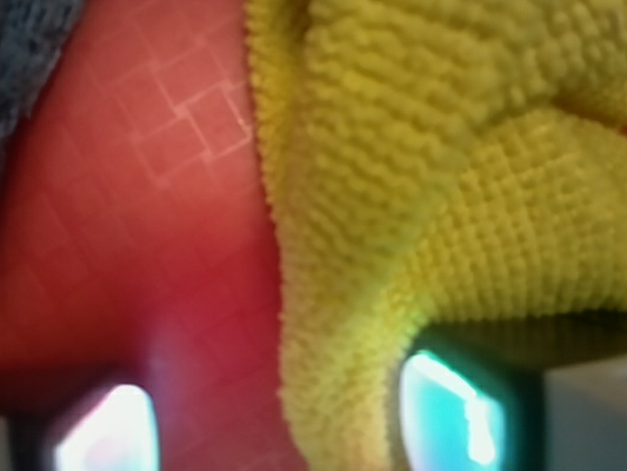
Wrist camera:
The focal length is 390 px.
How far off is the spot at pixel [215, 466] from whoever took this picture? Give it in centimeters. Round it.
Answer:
Approx. 7 cm.
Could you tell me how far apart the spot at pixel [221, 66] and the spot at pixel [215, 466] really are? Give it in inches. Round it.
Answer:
Approx. 3 in.
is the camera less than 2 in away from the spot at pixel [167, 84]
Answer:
No.
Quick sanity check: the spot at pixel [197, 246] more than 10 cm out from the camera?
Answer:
No.
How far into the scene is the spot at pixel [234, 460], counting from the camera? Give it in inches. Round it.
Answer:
Approx. 3 in.
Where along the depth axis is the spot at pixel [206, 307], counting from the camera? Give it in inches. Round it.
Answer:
Approx. 3 in.
